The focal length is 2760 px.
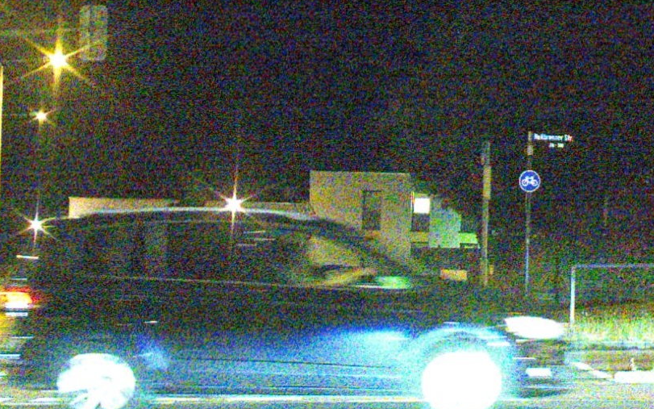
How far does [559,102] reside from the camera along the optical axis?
190 feet

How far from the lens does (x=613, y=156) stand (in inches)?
2327

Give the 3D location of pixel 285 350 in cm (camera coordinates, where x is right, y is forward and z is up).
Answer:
(-32, 2093, -110)

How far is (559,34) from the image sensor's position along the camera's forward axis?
190 feet

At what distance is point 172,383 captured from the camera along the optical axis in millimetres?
21110

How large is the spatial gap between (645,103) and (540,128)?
2.36m

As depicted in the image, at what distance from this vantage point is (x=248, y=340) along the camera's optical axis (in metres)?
21.0

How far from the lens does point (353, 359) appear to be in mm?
20894

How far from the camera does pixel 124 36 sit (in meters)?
53.0

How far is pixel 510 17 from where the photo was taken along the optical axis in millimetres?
60327

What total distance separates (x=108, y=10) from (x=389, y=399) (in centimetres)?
3308

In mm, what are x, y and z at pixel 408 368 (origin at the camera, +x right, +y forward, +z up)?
(614, 20895, -1229)

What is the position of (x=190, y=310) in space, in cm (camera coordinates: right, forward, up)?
(-104, 2107, -80)

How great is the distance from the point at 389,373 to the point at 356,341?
1.18ft

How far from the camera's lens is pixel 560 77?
58.1 meters
